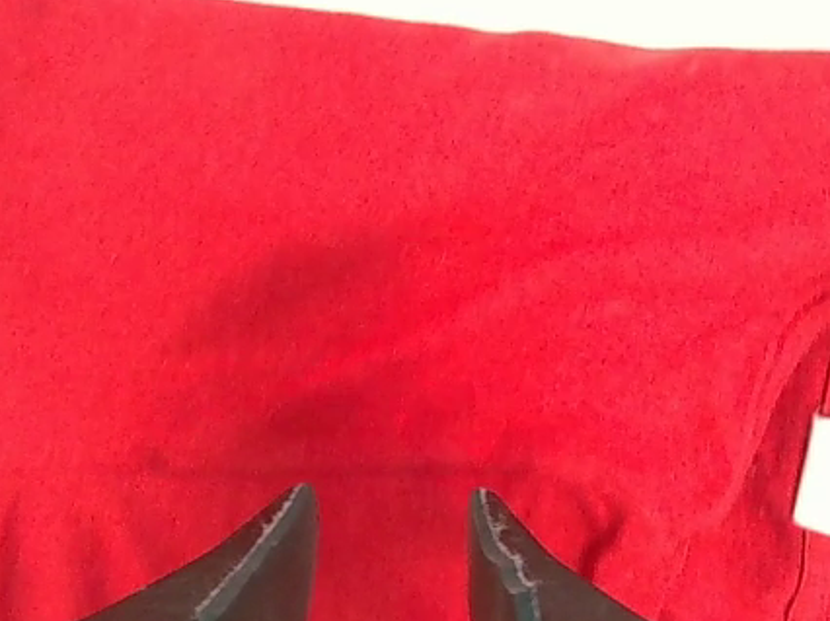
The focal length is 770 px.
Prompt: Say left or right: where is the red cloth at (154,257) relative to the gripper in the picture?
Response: left

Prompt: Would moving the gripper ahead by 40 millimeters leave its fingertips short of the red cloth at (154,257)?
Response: yes

